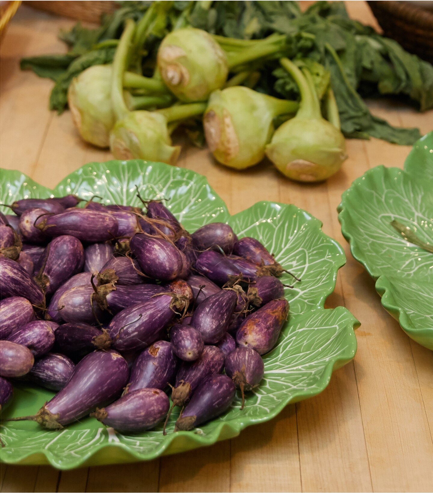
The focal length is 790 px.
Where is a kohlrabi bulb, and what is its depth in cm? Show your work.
Position in the image: (241, 124)
Edges: (213, 156), (268, 95)
Apparent span = √((268 - 213)² + (156 - 95)²) = 82 px
Actual span ≈ 8.7 cm
Distance from the camera = focal length × actual span / apparent span = 790 × 8.7 / 82 = 83.8 cm
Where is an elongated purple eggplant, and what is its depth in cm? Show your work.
Position in the image: (84, 390)
Edges: (11, 420), (124, 360)
Apparent span = √((124 - 11)² + (420 - 360)²) = 128 px
Actual span ≈ 9.3 cm
Distance from the camera = focal length × actual span / apparent span = 790 × 9.3 / 128 = 57.4 cm
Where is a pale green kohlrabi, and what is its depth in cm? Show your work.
Position in the image: (142, 122)
Edges: (125, 23), (157, 160)
Apparent span = √((157 - 125)² + (160 - 23)²) = 141 px
Actual span ≈ 15.0 cm
Distance from the camera = focal length × actual span / apparent span = 790 × 15.0 / 141 = 84.0 cm
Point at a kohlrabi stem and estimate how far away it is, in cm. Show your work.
Position in the image: (121, 70)
Edges: (117, 118), (128, 19)
Apparent span = √((128 - 117)² + (118 - 19)²) = 100 px
Actual span ≈ 11.1 cm
Distance from the camera = focal length × actual span / apparent span = 790 × 11.1 / 100 = 87.7 cm
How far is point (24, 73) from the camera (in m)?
1.02
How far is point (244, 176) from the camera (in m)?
0.88
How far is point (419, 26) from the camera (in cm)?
97.5
